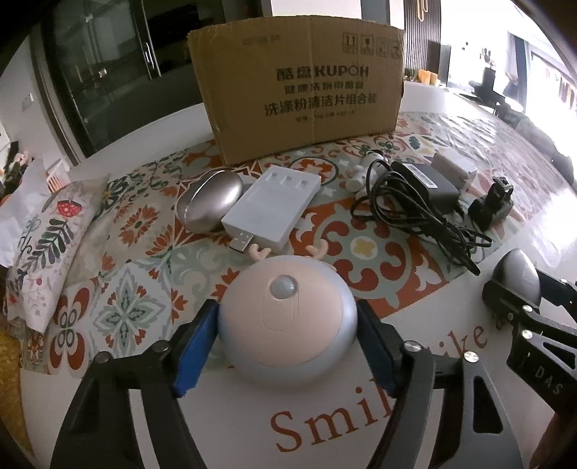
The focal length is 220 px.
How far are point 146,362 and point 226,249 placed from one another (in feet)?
0.344

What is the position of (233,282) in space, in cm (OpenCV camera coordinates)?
(-2.7, 1.9, 11.1)

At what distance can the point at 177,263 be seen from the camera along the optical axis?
15.4 cm

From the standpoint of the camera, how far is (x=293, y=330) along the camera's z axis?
88 millimetres

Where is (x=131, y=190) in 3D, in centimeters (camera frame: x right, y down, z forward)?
(-20.3, -7.2, 23.3)

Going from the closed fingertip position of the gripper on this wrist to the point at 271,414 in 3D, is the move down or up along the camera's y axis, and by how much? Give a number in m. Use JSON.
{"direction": "down", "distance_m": 0.053}

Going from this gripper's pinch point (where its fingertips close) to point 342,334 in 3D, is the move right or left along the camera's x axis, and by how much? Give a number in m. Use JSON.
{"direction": "right", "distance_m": 0.025}

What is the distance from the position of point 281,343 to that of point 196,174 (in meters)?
0.211

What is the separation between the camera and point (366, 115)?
21.7 centimetres

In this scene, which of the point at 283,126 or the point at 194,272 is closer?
the point at 194,272

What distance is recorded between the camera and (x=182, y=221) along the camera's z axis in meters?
0.155

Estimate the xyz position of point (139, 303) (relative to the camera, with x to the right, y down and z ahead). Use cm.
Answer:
(-11.0, 4.4, 13.6)

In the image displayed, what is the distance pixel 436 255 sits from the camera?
136 mm

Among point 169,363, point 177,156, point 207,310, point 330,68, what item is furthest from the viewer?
point 177,156

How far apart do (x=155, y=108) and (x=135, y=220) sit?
0.486m

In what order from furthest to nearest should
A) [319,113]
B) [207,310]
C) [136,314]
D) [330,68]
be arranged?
1. [319,113]
2. [330,68]
3. [136,314]
4. [207,310]

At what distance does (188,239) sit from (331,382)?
5.74 inches

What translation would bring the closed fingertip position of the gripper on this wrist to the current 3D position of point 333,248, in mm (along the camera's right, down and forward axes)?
(32, -33, 19)

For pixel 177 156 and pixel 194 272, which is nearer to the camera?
pixel 194 272

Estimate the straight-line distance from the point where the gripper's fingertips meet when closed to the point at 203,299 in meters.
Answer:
0.054

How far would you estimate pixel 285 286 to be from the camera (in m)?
0.099

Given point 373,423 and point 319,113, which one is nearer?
point 373,423

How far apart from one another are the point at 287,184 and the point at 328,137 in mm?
106

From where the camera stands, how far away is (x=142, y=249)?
0.166 meters

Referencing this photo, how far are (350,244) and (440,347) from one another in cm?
9.3

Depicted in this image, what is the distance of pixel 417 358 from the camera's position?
2.46 inches

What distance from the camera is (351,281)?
13.3 centimetres
